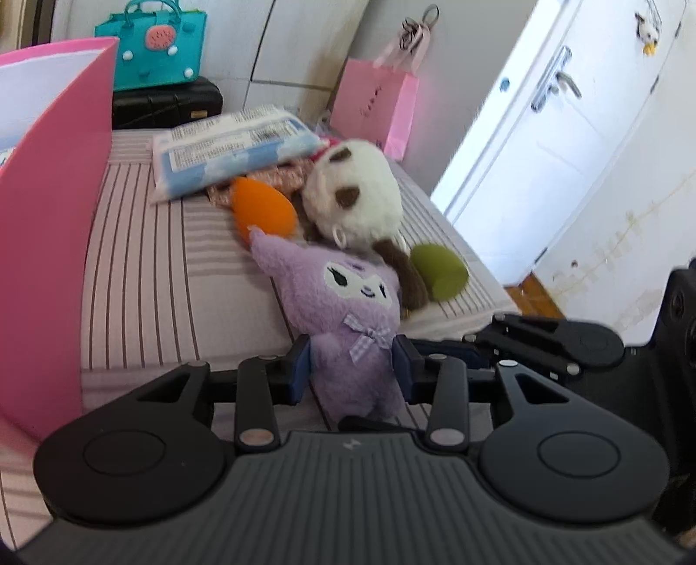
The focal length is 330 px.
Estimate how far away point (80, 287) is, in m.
0.139
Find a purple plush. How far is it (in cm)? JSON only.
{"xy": [339, 299], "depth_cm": 16.0}
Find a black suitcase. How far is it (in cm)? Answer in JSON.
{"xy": [158, 107], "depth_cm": 64.7}
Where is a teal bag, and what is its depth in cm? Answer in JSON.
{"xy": [160, 46], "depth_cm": 54.9}
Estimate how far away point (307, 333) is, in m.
0.160
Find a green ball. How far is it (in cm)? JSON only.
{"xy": [440, 267], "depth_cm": 23.4}
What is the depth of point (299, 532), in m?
0.036
